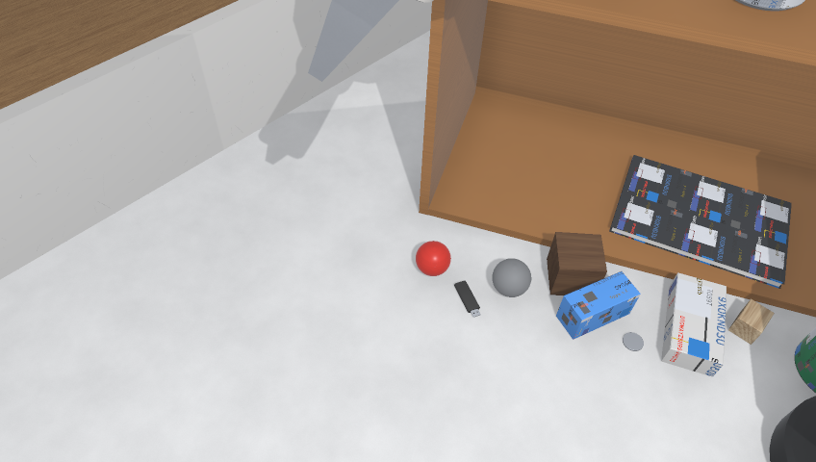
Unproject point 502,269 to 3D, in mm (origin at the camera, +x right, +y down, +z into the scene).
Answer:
(94, 38, 640)

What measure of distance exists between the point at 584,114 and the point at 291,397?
50.3cm

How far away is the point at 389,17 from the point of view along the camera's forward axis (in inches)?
37.30

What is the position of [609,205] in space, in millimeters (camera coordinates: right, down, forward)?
(228, -29, 730)

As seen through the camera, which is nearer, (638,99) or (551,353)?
(551,353)

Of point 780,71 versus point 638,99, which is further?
point 638,99

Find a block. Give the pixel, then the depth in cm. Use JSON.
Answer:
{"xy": [751, 321], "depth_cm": 62.3}

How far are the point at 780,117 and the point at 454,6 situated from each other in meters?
0.430

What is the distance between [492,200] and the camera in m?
0.730

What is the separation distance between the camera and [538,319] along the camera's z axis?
2.121ft

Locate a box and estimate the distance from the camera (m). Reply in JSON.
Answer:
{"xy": [695, 324], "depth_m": 0.616}

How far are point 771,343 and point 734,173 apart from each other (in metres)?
0.223

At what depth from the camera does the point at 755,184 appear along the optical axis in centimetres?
75.7

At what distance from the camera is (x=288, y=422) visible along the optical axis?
1.879 feet

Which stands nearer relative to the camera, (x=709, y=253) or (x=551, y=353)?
(x=551, y=353)

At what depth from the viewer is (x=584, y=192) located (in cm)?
74.1

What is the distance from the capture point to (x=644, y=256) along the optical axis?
686 millimetres

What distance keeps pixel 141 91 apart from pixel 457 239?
384 millimetres

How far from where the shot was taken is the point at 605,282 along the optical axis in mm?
630
